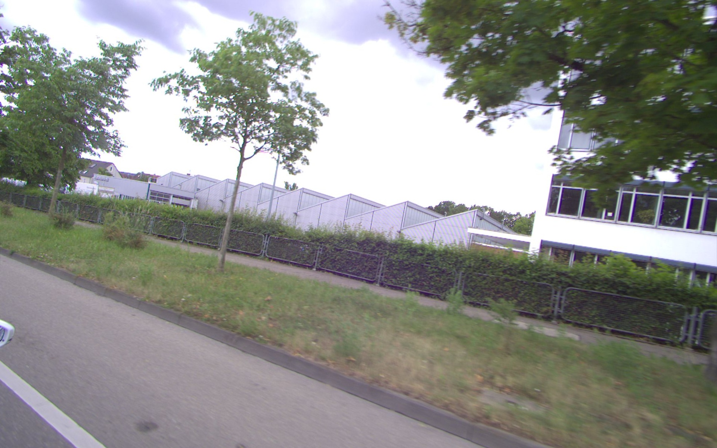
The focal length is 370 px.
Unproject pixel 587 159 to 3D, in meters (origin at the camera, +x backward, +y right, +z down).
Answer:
(-5.55, 3.42, -1.08)

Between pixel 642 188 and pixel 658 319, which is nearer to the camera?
pixel 642 188

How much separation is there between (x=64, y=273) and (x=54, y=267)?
56 cm

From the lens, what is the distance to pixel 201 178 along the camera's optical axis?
2837 inches

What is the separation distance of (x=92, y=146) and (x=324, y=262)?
8547 mm

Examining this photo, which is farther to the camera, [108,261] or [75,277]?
[108,261]

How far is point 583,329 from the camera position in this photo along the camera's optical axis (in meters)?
8.48

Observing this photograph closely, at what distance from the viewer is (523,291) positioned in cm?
957

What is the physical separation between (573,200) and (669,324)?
19769mm

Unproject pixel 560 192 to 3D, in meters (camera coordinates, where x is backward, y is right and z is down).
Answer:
(-21.08, 11.48, -2.30)

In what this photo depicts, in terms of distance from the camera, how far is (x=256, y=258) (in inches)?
563

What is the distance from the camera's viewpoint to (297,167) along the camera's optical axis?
7972 millimetres

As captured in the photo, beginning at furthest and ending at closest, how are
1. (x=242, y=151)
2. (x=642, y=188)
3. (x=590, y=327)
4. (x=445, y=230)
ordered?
(x=445, y=230), (x=590, y=327), (x=242, y=151), (x=642, y=188)

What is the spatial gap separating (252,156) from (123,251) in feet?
13.7

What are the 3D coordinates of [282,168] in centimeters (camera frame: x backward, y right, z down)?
(-771, -162, -132)

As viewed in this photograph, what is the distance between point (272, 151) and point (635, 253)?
19.8 m

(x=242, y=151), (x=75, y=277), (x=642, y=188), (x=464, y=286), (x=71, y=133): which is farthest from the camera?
(x=71, y=133)

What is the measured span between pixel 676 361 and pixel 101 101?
1636 cm

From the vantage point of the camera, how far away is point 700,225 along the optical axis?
704 inches

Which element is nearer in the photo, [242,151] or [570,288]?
[242,151]

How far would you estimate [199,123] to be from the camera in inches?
311

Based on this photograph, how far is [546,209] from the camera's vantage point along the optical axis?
2137 cm

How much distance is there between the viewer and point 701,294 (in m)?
7.87
